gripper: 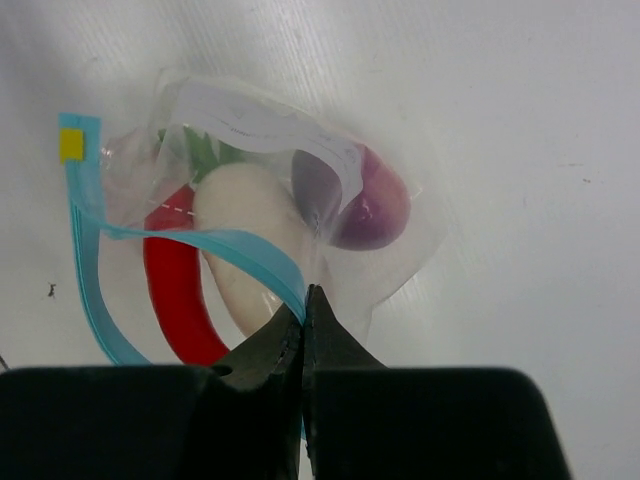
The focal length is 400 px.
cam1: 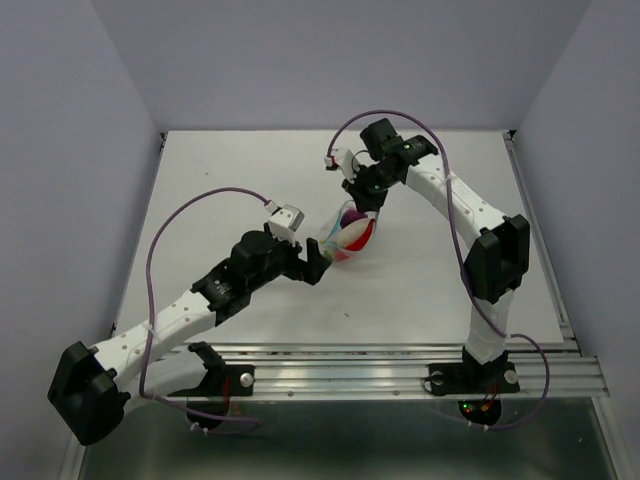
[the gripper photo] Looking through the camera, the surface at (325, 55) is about 28.1 cm away.
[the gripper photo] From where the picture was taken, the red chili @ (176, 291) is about 19.1 cm away.
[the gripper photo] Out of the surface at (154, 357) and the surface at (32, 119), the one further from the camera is the surface at (154, 357).
